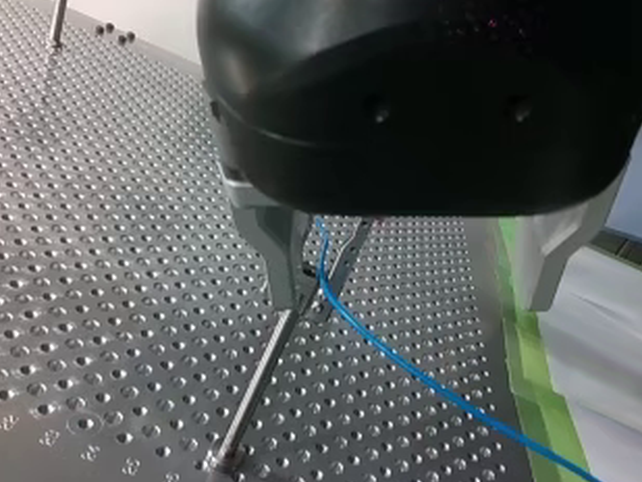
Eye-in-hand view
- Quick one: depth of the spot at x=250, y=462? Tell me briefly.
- It's about 13.1 inches away.
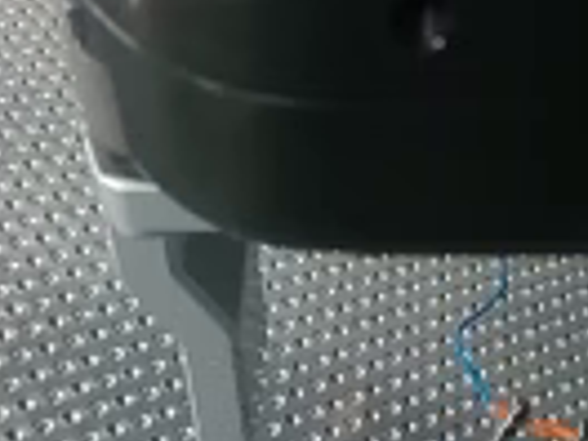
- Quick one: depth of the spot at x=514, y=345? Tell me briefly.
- It's about 29.8 inches away.
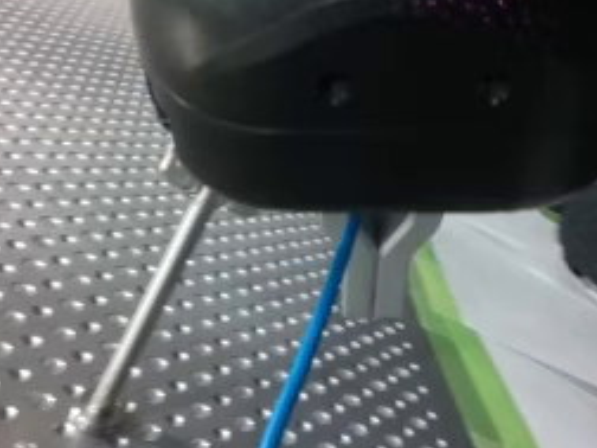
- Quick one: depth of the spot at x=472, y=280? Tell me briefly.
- It's about 23.1 inches away.
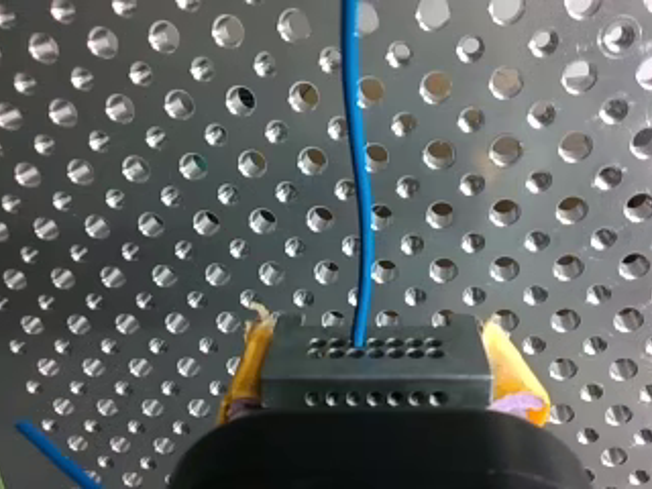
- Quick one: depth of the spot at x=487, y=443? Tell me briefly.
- It's about 3.0 inches away.
